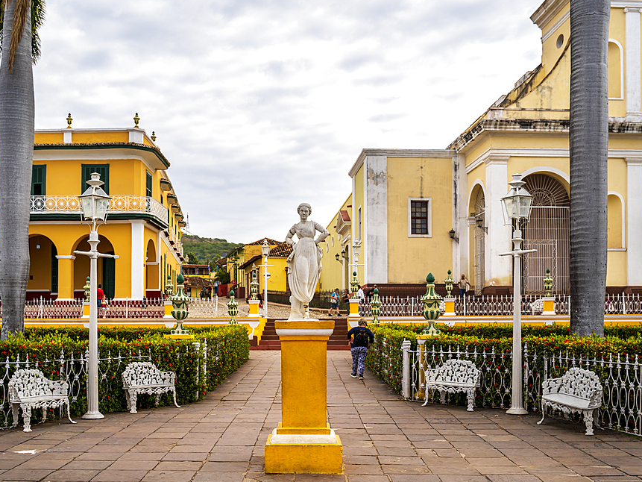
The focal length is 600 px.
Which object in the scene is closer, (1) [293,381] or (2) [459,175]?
(1) [293,381]

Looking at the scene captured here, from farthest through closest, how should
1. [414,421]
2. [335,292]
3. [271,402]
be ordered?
[335,292]
[271,402]
[414,421]

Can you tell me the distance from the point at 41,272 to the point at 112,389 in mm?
20573

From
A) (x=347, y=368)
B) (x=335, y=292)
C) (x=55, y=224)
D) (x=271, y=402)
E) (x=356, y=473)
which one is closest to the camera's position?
(x=356, y=473)

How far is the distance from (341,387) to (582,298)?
4605 mm

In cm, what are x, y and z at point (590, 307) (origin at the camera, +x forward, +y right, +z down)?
(963, 429, 106)

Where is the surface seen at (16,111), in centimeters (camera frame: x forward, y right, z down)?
(1075, -554, -235)

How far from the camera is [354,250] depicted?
22711 millimetres

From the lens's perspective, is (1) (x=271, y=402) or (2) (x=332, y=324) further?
(1) (x=271, y=402)

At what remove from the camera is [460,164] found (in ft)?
86.3

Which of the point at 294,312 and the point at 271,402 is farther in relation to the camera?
the point at 271,402

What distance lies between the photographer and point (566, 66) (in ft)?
79.2

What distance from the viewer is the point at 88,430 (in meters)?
7.46

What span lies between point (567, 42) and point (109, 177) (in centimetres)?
1978

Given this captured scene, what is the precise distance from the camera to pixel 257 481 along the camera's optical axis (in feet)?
17.5

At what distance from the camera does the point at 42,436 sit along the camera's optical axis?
278 inches

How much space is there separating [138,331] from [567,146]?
61.2 ft

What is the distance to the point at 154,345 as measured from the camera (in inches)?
358

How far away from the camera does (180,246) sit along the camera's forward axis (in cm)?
4830

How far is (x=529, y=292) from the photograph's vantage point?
76.9 ft

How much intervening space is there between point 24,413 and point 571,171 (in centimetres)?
904

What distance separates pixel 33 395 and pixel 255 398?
12.5 feet

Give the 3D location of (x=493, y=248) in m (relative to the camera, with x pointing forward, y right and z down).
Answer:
(22.65, 6.46, 0.29)
